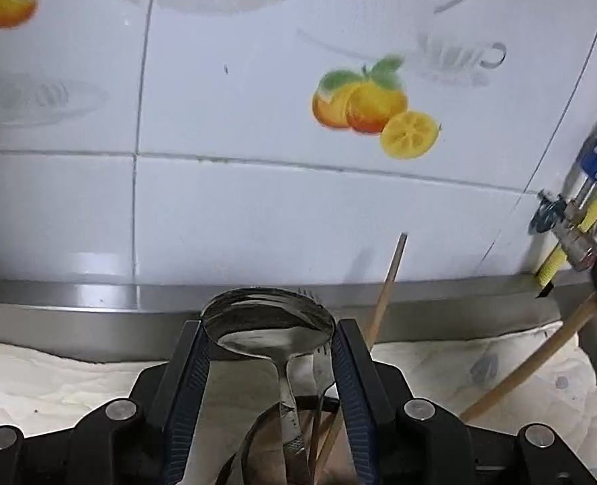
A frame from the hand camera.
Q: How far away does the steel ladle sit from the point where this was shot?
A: around 13.0 cm
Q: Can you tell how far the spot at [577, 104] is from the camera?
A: around 29.5 cm
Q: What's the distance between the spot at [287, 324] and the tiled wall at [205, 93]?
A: around 14.7 cm
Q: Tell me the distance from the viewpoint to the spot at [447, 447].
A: around 7.0 cm
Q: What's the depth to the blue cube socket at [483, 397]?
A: can't see any blue cube socket
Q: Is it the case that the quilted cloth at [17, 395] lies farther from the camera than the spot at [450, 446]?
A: yep
